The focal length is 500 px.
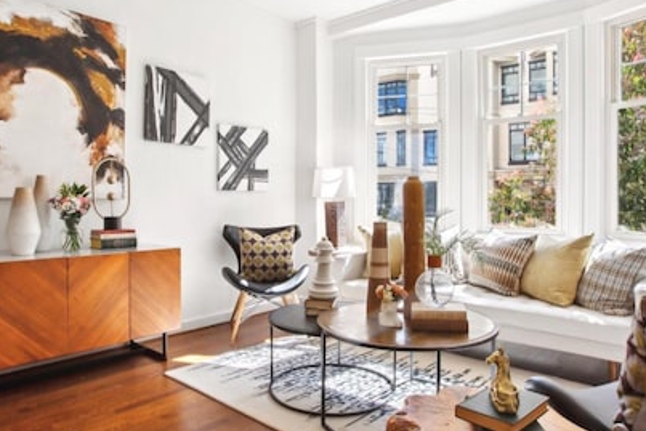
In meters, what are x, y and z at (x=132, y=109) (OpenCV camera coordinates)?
(-1.43, -0.80, 3.74)

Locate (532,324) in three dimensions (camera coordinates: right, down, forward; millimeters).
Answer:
(1305, 676, 3146)

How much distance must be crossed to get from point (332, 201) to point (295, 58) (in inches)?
60.5

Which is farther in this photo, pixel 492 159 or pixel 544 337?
pixel 492 159

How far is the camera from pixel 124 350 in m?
3.59

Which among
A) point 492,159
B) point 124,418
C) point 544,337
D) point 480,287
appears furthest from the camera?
point 492,159

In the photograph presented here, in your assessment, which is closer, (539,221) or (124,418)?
(124,418)

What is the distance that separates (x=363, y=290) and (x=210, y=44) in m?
2.45

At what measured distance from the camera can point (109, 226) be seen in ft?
11.0

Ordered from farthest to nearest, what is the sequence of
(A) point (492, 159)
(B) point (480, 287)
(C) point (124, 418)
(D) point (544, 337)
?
(A) point (492, 159) → (B) point (480, 287) → (D) point (544, 337) → (C) point (124, 418)

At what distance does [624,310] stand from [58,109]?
3739 mm

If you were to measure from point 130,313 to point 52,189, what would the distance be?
951mm

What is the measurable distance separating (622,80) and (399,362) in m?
2.76

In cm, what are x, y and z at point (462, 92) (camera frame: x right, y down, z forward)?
(130, -115, 466)

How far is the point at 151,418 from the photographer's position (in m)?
2.53

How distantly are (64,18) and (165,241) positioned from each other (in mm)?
1725

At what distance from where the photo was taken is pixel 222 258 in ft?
14.4

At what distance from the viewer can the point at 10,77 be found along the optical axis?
120 inches

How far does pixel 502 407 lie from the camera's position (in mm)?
1233

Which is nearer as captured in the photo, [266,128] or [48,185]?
[48,185]

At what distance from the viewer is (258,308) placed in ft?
15.4

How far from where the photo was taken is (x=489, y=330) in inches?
90.1

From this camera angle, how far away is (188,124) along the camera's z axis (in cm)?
409
